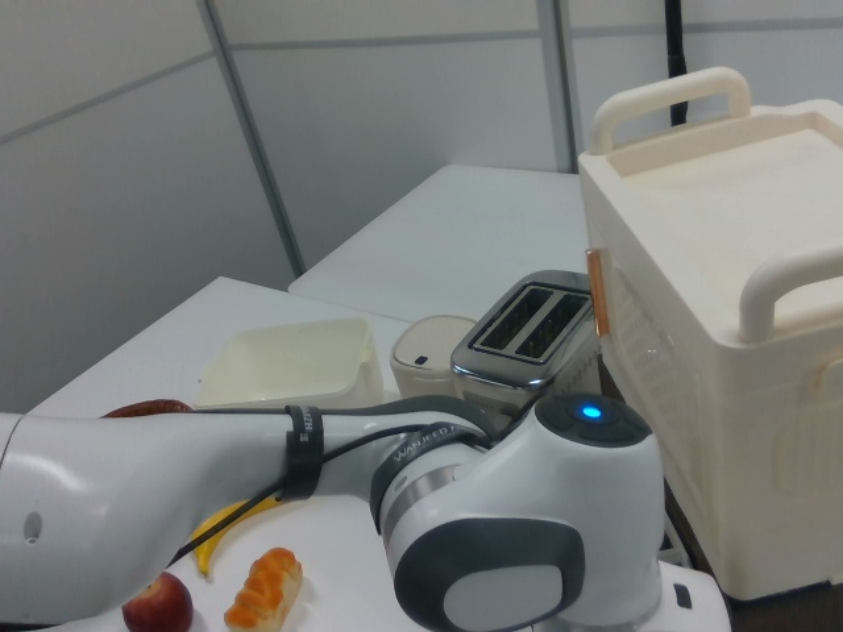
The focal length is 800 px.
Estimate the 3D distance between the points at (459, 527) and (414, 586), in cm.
4.4
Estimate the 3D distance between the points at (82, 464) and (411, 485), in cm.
19.2
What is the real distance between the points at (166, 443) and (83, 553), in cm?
7.7
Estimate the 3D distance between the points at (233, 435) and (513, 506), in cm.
18.2
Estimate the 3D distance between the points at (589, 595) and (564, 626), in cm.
3.3
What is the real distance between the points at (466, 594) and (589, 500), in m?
0.088
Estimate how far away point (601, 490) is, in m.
0.460
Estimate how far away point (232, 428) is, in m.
0.511
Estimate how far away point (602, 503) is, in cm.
46.2
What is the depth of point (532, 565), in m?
0.451
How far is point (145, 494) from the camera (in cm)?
42.3
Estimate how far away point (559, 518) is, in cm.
46.4
